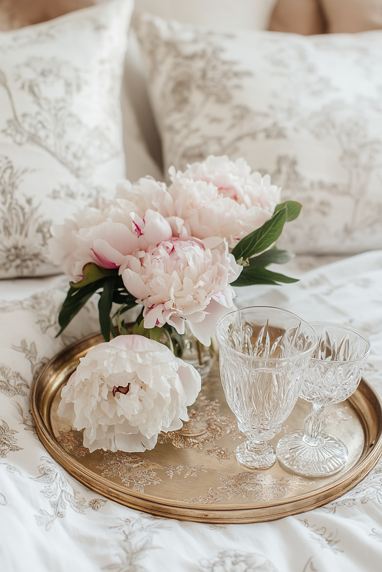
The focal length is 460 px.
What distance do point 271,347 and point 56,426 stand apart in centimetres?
26

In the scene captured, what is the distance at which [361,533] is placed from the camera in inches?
15.2

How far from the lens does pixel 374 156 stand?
88 centimetres

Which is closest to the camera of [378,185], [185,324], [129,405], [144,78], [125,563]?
[125,563]

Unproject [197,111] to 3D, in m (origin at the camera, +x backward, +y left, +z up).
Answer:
(-0.91, -0.01, 0.34)

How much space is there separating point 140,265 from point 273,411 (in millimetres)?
197

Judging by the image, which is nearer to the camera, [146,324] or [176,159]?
[146,324]

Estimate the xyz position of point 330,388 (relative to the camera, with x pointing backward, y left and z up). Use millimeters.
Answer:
(-479, -144, -106)

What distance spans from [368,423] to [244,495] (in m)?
0.19

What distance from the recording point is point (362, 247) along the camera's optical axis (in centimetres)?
95

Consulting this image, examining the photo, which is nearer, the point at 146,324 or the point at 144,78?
the point at 146,324

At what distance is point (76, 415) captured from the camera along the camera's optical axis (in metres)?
0.44

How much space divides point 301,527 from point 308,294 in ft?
1.49

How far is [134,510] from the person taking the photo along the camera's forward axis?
416mm

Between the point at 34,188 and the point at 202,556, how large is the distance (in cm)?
58

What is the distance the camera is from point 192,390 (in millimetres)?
455

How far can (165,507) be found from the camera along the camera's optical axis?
0.41 m

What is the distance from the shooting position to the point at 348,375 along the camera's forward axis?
469 mm

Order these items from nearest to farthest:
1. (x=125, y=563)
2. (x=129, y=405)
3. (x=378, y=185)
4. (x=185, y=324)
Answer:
1. (x=125, y=563)
2. (x=129, y=405)
3. (x=185, y=324)
4. (x=378, y=185)

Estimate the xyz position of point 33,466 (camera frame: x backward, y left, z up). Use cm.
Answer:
(-43, 14, -17)

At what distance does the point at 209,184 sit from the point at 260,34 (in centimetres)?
60

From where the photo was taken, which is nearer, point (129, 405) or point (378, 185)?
point (129, 405)

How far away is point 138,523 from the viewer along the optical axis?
1.29ft
